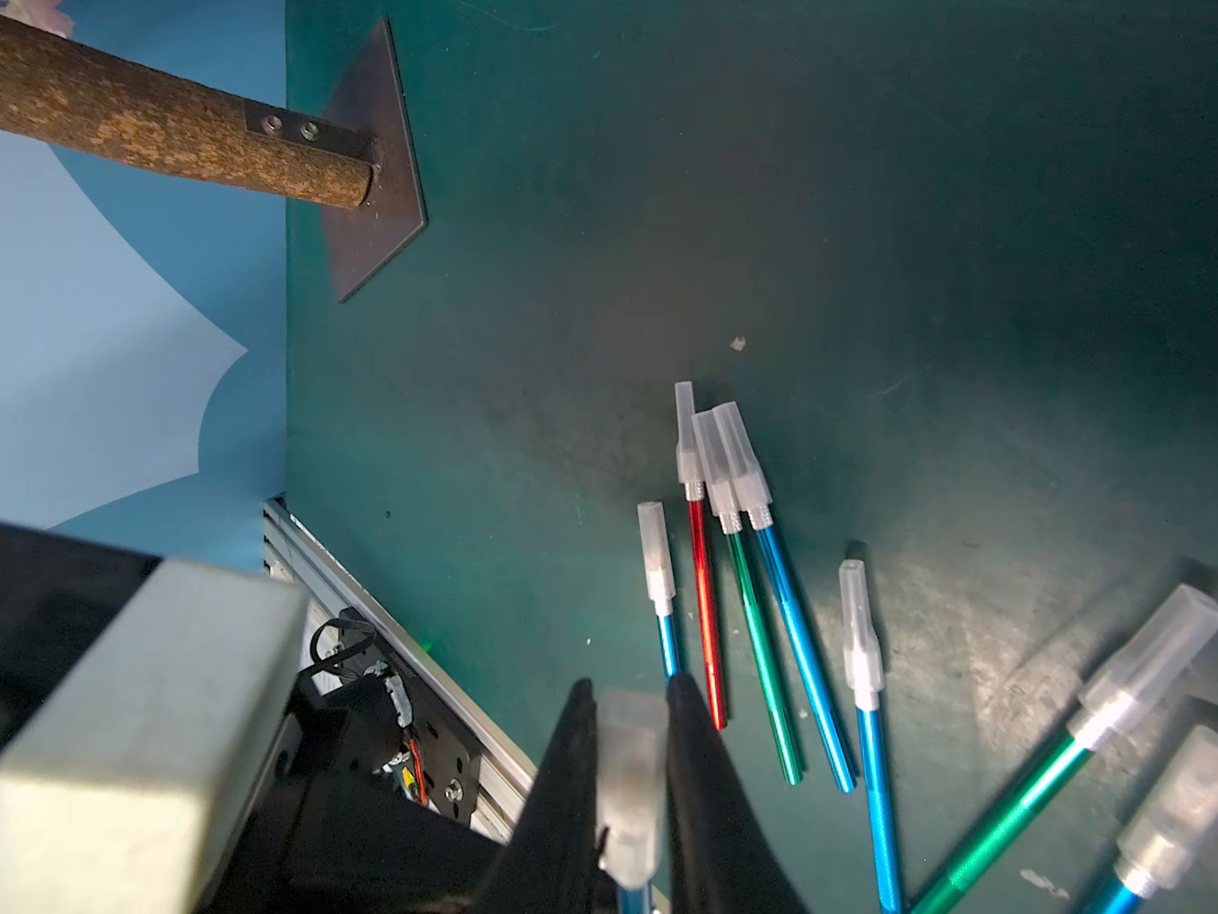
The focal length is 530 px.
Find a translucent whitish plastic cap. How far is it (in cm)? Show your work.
Location: (863, 648)
Opposite edges: (849, 559), (869, 710)
Apparent span = sqrt((869 - 849)^2 + (710 - 559)^2) = 152 px
Real span: about 5.1 cm
Distance from the camera = focal length * real span / apparent span = 530 * 5.1 / 152 = 17.8 cm
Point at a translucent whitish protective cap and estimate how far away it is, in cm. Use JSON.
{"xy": [1207, 775], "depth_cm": 13.3}
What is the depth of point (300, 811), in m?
0.106
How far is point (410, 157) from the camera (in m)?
0.351
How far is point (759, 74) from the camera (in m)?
0.200
